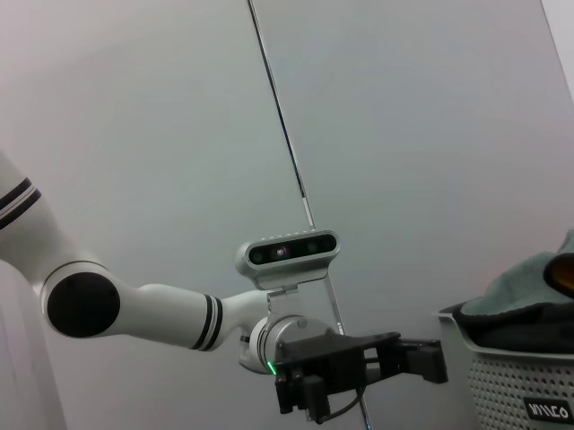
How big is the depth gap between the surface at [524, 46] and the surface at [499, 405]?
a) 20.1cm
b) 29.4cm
a
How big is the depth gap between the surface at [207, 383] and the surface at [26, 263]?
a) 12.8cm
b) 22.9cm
b
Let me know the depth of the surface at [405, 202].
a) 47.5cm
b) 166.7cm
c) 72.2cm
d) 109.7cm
c
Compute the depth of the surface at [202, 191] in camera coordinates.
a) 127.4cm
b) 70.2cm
b
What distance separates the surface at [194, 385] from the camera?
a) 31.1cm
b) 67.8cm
b
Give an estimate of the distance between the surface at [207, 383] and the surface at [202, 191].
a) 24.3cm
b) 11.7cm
a
